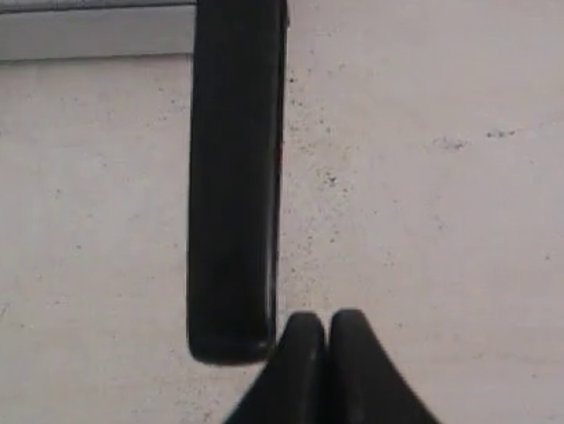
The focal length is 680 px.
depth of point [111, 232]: 23.6 centimetres
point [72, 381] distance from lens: 22.9 centimetres
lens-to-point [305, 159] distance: 23.2 centimetres
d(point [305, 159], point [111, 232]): 7.0 centimetres
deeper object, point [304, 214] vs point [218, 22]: Point [304, 214]
